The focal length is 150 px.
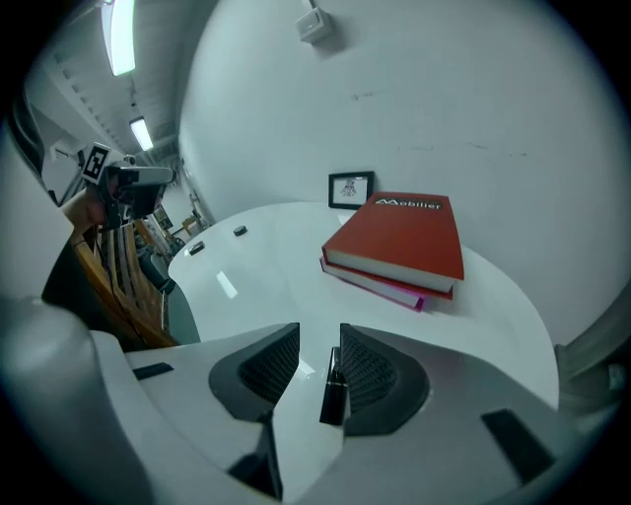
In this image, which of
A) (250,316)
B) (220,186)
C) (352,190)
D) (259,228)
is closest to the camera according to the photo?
(250,316)

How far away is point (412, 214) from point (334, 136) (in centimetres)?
34.4

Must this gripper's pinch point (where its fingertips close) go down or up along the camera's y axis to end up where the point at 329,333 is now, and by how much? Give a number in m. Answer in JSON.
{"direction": "down", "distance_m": 0.049}

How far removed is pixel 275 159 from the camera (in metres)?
0.605

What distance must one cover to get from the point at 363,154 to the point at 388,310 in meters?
0.398

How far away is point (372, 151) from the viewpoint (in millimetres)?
342

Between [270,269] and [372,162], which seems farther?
[372,162]

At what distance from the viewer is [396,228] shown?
0.201m

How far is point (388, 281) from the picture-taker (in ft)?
0.558

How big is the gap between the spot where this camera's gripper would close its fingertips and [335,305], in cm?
10.5

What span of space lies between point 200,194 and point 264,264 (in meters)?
3.230

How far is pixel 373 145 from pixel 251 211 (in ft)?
2.120

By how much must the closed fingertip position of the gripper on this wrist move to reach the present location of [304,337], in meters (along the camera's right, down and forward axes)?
(-0.008, 0.056, 0.068)

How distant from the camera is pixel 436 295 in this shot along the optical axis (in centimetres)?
13.5

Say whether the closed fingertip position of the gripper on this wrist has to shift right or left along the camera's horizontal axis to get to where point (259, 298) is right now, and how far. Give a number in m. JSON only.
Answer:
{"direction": "left", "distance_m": 0.091}

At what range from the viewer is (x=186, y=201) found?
11.443 ft

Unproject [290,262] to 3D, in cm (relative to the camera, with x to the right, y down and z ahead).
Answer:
(-5.2, 2.3, 30.6)

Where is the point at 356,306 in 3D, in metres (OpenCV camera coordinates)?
(0.056, 0.074, 0.193)

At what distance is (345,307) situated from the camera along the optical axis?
196 mm

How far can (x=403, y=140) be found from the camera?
275 millimetres

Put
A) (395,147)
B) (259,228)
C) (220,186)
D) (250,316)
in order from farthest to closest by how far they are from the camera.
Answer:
(220,186), (259,228), (395,147), (250,316)

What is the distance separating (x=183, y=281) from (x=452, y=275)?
581mm

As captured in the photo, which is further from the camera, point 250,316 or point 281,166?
point 281,166

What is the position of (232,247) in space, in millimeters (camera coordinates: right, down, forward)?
(-269, -16, 445)

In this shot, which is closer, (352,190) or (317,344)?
(317,344)

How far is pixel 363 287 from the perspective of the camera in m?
0.213

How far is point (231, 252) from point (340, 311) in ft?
1.216
